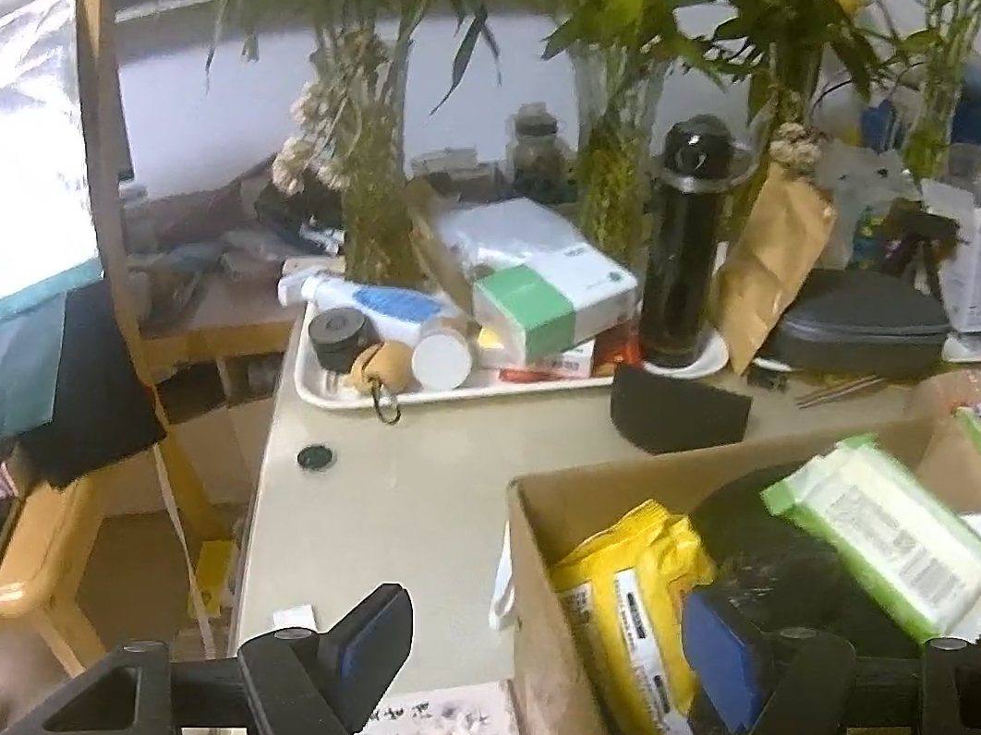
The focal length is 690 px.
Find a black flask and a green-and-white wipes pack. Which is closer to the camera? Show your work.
Black flask: pixel (684, 243), depth ≈ 60.7 cm
Green-and-white wipes pack: pixel (888, 538), depth ≈ 25.7 cm
Depths: 25.7 < 60.7
Closer to the camera: green-and-white wipes pack
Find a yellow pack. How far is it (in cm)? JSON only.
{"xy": [629, 594], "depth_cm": 27.8}
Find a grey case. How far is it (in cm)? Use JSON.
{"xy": [860, 321], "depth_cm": 62.9}
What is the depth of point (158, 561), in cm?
102.3
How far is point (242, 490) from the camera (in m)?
1.077
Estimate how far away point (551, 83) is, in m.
1.090
